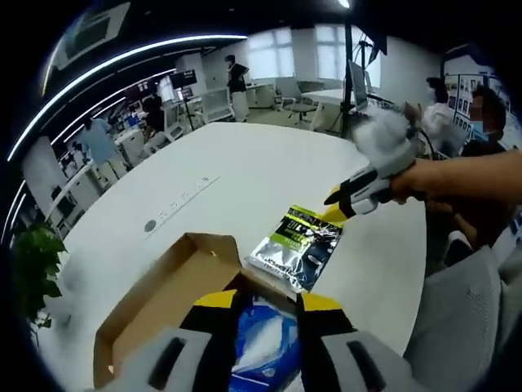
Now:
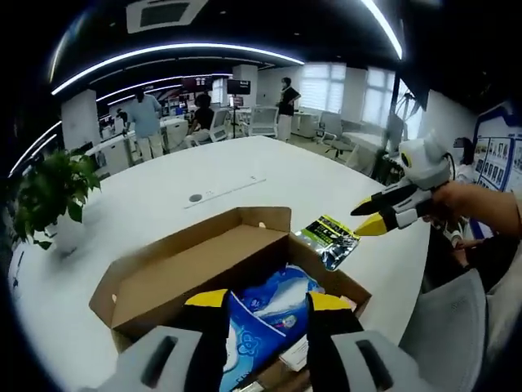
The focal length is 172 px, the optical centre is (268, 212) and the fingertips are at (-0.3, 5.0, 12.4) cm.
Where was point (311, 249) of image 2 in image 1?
[273, 281]
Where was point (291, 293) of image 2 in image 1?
[264, 339]
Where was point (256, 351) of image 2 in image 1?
out of view
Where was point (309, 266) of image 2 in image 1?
[277, 300]
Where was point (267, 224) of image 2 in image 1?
[217, 254]
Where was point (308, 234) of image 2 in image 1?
[278, 239]
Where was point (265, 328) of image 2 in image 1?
[246, 381]
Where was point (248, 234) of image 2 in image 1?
[204, 267]
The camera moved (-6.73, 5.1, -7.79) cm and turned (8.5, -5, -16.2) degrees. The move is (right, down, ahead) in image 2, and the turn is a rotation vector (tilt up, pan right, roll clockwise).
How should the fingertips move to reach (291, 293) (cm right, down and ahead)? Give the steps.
Same point in image 1: (264, 339)
Lens distortion: too large to triangulate
Estimated depth: about 21.4 cm
Right of the camera: about 3.1 cm
Down from the camera: about 10.9 cm
From the fingertips = (right, down, depth) - fingertips = (3.1, 10.9, 21.4) - (-0.3, 5.0, 12.4) = (3.4, 5.9, 9.0) cm
Between the fingers? no
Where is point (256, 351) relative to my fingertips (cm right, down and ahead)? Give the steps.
Same point in image 1: out of view, so can't triangulate
Estimated depth: about 15.4 cm
Right of the camera: about -1.5 cm
Down from the camera: about 16.3 cm
From the fingertips = (right, down, depth) - fingertips = (-1.5, 16.3, 15.4) - (-0.3, 5.0, 12.4) = (-1.2, 11.3, 3.0) cm
Between the fingers? no
